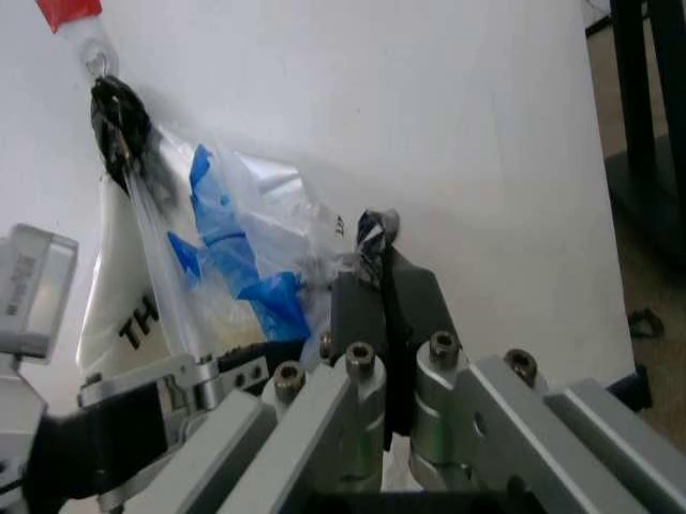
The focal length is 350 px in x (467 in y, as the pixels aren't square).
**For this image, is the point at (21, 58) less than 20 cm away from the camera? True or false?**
False

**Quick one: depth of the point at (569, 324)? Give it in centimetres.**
48.4 cm

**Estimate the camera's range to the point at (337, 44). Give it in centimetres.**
38.4 cm

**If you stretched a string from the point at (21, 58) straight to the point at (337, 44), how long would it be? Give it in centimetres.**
33.7 cm

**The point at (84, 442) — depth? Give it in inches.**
5.4 in

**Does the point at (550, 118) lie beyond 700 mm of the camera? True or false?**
False

